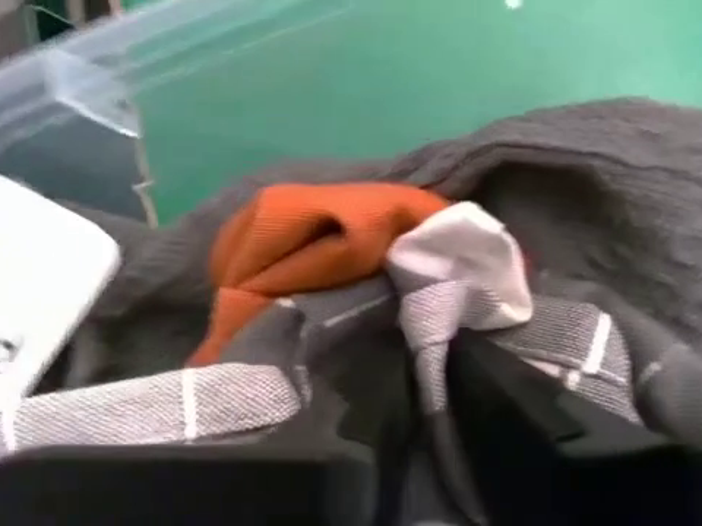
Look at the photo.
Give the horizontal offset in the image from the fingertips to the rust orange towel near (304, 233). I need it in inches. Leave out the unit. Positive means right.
-1
